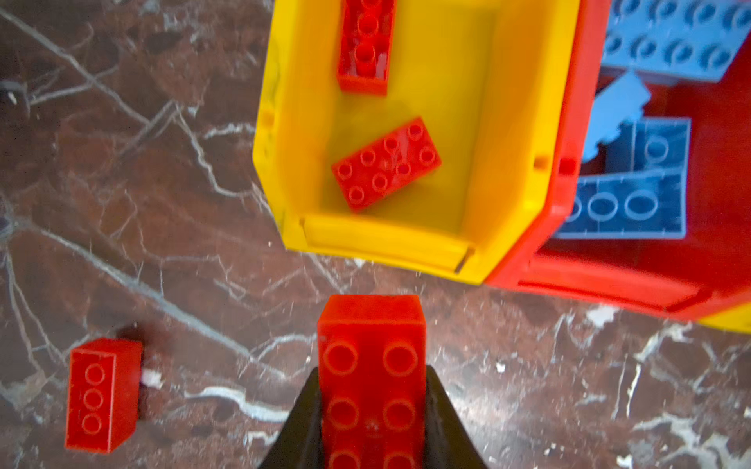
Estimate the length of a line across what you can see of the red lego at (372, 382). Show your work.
Physical span ≈ 3.0 cm
Edges: (319, 382), (425, 382)
Apparent span = 425 - 319 = 106 px
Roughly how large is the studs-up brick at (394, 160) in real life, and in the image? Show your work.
Physical span ≈ 6.3 cm
Edges: (341, 190), (432, 140)
Apparent span = sqrt((432 - 341)^2 + (190 - 140)^2) = 104 px
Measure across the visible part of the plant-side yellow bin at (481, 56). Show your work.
Physical span ≈ 12.1 cm
Edges: (261, 98), (554, 146)
Apparent span = sqrt((554 - 261)^2 + (146 - 98)^2) = 297 px
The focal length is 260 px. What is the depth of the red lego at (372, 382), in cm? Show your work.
Depth = focal length * physical span / apparent span = 260 * 3.0 / 106 = 7.4 cm
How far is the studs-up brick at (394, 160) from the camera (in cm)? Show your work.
Depth = focal length * physical span / apparent span = 260 * 6.3 / 104 = 15.8 cm
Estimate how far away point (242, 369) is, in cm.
19.5
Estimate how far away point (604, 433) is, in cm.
18.6
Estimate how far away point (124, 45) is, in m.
0.191
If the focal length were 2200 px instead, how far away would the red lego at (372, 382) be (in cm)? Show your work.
Depth = focal length * physical span / apparent span = 2200 * 3.0 / 106 = 62.3 cm
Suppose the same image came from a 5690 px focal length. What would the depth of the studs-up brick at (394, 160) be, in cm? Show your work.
Depth = focal length * physical span / apparent span = 5690 * 6.3 / 104 = 344.7 cm
